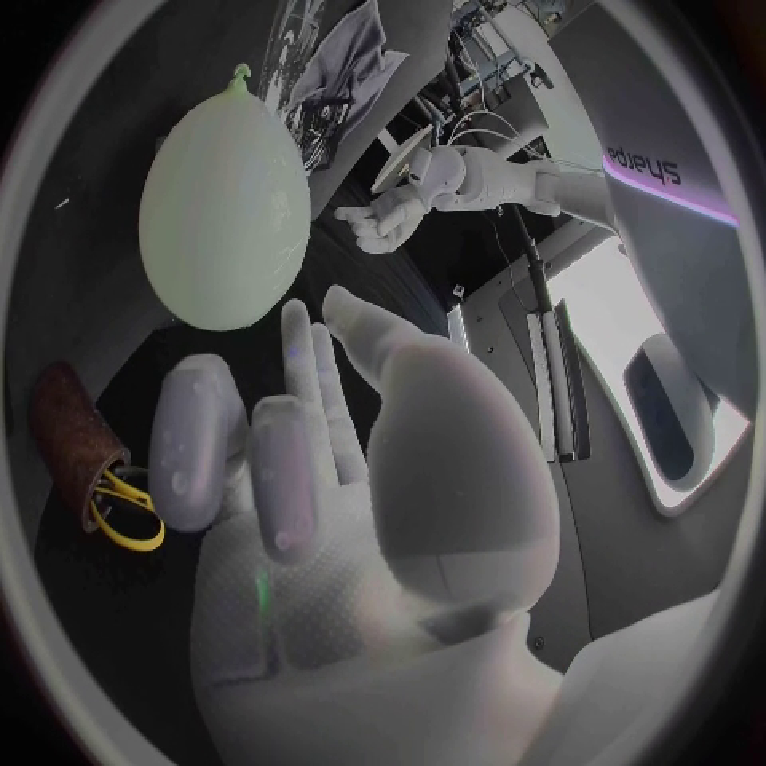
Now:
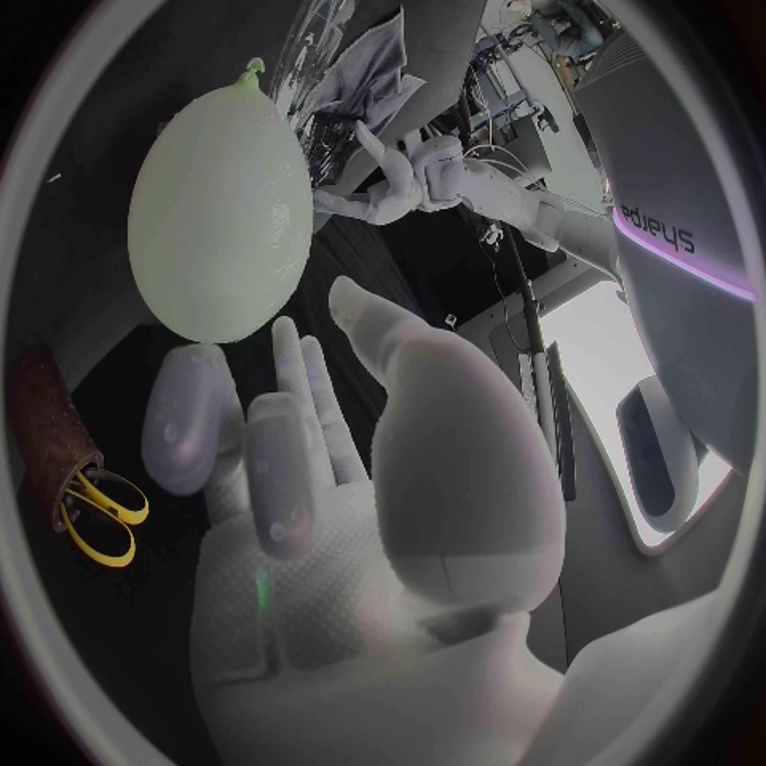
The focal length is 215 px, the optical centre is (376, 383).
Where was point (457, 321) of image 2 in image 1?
[465, 291]
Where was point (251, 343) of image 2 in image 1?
[261, 336]
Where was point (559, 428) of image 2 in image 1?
[571, 386]
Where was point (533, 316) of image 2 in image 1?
[540, 276]
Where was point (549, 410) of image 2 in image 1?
[560, 369]
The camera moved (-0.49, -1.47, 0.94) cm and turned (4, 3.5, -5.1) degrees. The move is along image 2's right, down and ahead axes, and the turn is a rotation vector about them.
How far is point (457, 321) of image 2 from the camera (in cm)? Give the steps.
Match in image 1: (465, 291)
Lens distortion: too large to triangulate
Depth ~ 284.5 cm
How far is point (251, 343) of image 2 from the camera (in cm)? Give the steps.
Match in image 1: (261, 336)
Lens distortion: too large to triangulate
Depth ~ 71.6 cm
